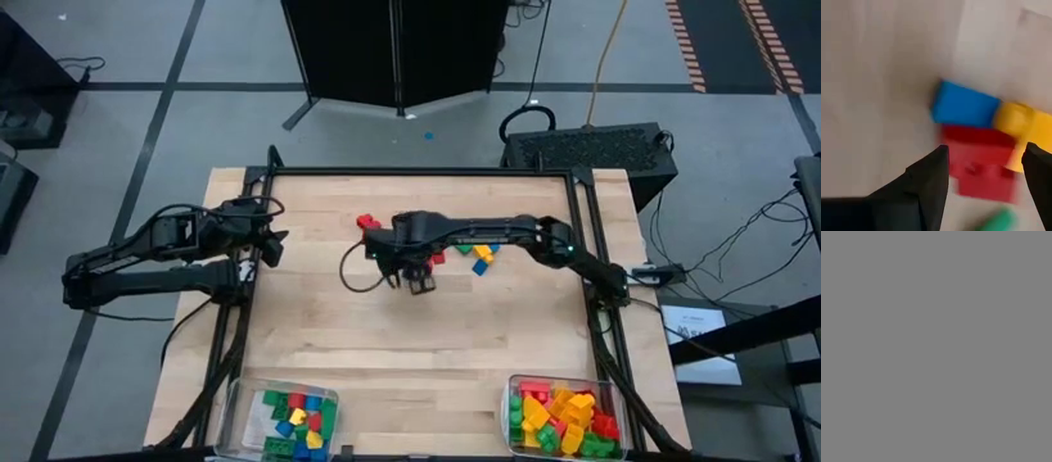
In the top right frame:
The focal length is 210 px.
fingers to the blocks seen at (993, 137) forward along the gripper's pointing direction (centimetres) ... 5.4
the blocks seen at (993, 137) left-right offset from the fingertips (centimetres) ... right: 1.2
